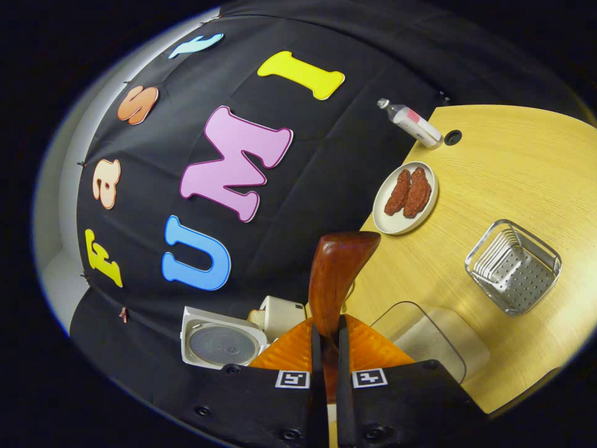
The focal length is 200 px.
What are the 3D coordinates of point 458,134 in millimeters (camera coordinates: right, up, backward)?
(336, 230, -289)

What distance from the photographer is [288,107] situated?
522mm

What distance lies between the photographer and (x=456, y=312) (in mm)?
189

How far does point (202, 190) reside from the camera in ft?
2.02

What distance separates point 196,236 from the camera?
67.9 centimetres

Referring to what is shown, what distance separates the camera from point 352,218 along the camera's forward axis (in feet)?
2.21

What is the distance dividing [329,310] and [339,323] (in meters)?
0.02

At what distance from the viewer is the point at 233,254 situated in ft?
2.34

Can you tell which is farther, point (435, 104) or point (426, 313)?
point (435, 104)

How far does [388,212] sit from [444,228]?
0.17 m

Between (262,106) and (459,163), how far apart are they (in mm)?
569

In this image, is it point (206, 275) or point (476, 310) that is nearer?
point (476, 310)

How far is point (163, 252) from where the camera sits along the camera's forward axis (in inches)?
27.61

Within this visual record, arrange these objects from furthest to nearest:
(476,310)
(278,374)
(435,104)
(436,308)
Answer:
(435,104) → (436,308) → (476,310) → (278,374)

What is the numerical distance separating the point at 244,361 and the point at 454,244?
63.9 centimetres

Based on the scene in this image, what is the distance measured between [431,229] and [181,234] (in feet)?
2.60

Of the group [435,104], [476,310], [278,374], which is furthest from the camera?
[435,104]

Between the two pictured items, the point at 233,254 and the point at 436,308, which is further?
the point at 233,254

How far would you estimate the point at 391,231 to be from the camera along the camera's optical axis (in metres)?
0.40

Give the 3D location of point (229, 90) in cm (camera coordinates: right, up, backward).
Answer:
(-25.3, 49.5, -49.0)

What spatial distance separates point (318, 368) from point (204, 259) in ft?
2.47

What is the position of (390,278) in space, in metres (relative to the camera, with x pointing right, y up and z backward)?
(0.188, -0.130, -0.371)

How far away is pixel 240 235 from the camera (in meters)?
0.69
